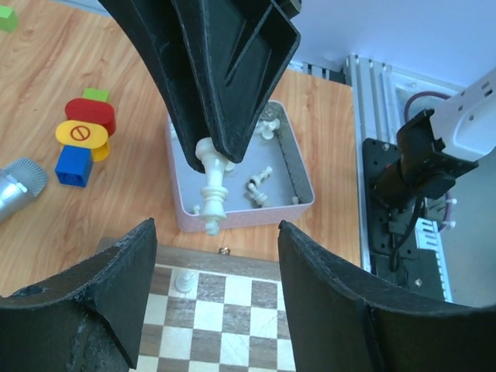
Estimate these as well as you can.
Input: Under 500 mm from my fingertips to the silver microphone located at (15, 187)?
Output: Yep.
